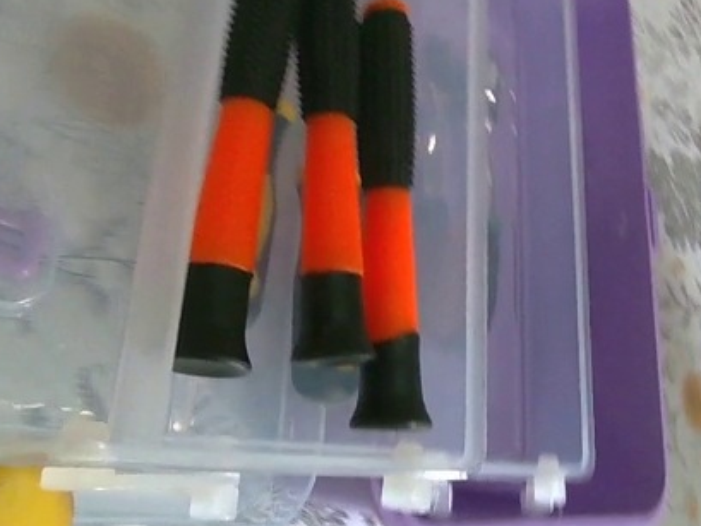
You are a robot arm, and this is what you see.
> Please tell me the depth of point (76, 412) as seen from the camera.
209 mm.
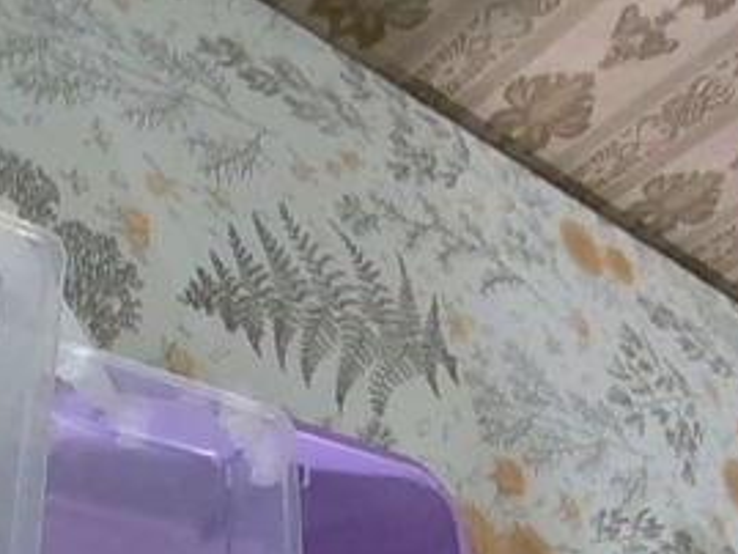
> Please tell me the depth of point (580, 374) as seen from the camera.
592 mm.
